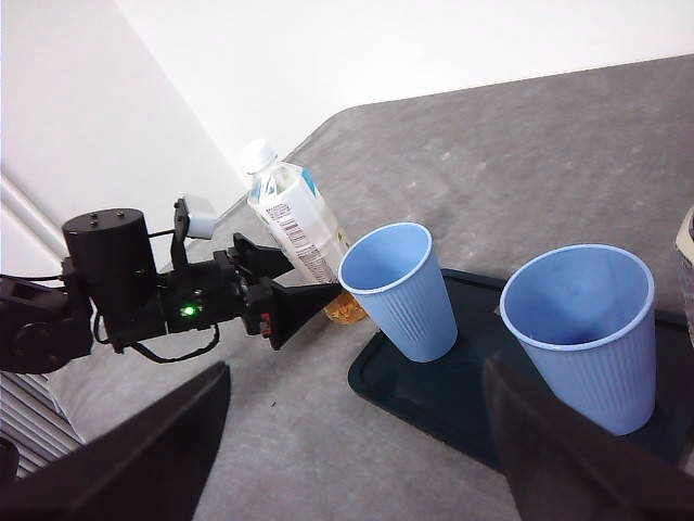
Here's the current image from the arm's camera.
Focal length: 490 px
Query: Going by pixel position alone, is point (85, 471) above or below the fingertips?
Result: below
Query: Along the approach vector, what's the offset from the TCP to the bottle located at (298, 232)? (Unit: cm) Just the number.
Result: 30.1
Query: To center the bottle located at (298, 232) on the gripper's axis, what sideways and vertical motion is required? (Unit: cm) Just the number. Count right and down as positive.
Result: [-5.0, 6.1]
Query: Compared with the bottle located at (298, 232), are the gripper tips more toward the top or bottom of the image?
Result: bottom
